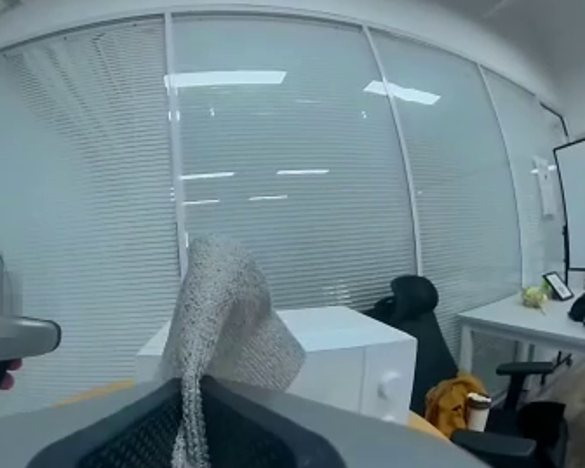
Say how much deeper pixel (324, 96) sits than pixel (44, 190). Reply in plain English.

Around 19.9 in deeper.

Is pixel (87, 66) at less than 70 in from the camera? Answer yes or no.

Yes.

How much more remote from the camera is pixel (364, 54) than pixel (216, 284)? Reply in plain English.

Something like 50.2 in.

Which is farther away in this picture, pixel (162, 181) or pixel (380, 265)? Reply in plain English.

Pixel (380, 265) is more distant.

Quick check: how far is pixel (44, 190) from pixel (364, 54)? Reply in plain English.

I get 68.6 in.

How much distance lies between pixel (324, 96) and pixel (87, 66), point to point? Reply in plain English.

The distance is about 44.3 in.

